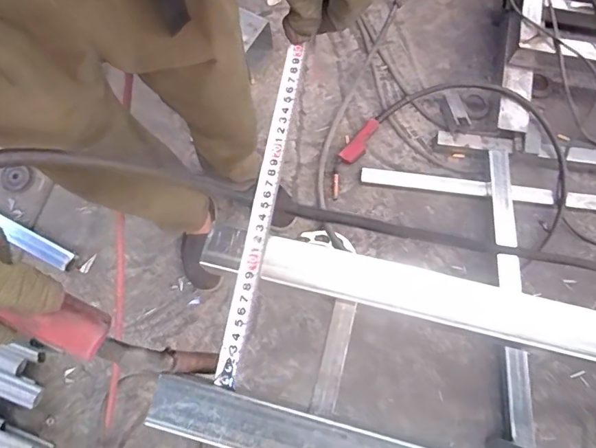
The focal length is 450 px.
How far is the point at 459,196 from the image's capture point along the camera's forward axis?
1.178 metres

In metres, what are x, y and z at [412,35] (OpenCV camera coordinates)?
(0.335, -0.553, 1.328)

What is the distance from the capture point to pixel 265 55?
1320 millimetres

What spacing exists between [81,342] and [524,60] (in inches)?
49.14

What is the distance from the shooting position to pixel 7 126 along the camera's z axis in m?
0.521

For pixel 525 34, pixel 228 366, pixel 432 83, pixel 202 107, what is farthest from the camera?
pixel 432 83

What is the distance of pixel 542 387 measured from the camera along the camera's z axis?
1.053 m

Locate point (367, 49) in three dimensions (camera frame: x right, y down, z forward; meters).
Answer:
(0.200, -0.501, 1.299)

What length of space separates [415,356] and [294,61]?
2.813 ft

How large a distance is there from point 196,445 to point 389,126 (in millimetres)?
925

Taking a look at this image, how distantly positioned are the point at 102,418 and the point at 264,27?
1048 millimetres

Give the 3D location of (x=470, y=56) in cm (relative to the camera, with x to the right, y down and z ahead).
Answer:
(49.7, -48.1, 130.2)

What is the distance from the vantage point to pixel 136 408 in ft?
3.466

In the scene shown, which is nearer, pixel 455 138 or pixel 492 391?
pixel 492 391

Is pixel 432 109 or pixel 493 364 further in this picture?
pixel 432 109

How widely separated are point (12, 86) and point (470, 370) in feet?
3.395

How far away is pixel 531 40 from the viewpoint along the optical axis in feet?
3.744

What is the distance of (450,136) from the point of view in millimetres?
1176

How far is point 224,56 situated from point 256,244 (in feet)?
1.053

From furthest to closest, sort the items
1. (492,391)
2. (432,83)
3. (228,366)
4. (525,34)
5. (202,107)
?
(432,83) > (525,34) > (492,391) > (202,107) > (228,366)

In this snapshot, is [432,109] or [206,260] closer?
[206,260]

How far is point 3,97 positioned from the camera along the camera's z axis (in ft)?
1.633

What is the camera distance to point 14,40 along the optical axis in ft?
1.519
